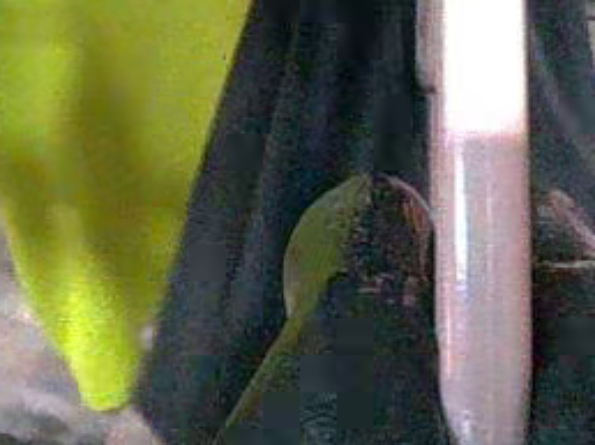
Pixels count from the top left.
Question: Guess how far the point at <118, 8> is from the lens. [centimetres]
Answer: 66.8

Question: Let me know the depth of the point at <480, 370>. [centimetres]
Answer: 6.3

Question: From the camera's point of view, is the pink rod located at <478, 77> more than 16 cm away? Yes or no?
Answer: No

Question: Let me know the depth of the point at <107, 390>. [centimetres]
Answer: 92.9

